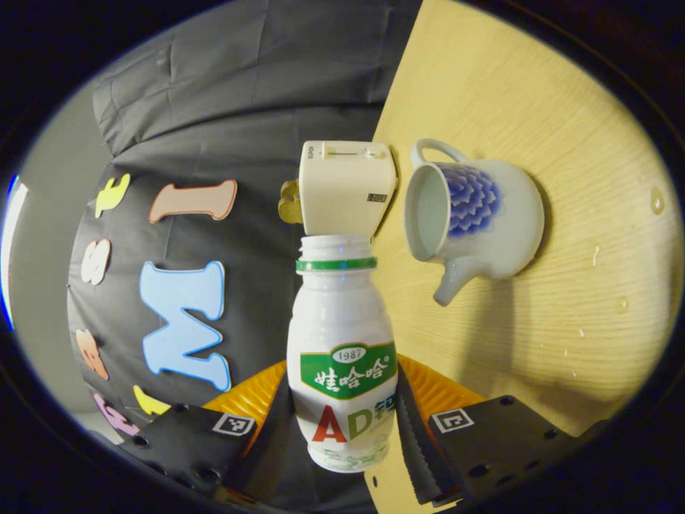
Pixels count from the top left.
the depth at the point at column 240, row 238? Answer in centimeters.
51.8

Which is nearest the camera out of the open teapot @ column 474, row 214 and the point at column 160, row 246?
open teapot @ column 474, row 214

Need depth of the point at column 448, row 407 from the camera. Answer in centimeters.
7.1

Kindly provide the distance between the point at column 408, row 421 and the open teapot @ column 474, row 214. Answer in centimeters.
10.2

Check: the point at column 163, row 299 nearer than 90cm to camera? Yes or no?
yes

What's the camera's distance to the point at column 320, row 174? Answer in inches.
12.5

